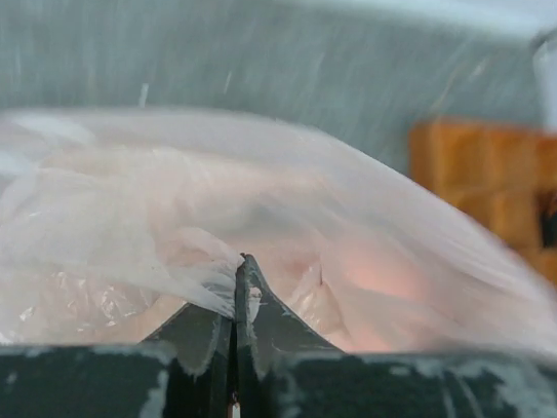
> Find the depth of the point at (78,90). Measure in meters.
0.434 m
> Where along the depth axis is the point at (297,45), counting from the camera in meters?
0.554 m
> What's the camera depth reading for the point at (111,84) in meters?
0.449 m
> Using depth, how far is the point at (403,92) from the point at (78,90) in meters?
0.420 m
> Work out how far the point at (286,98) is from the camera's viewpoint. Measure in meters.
0.540 m
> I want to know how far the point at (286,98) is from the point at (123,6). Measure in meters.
0.210 m
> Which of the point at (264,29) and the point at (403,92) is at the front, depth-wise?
The point at (264,29)
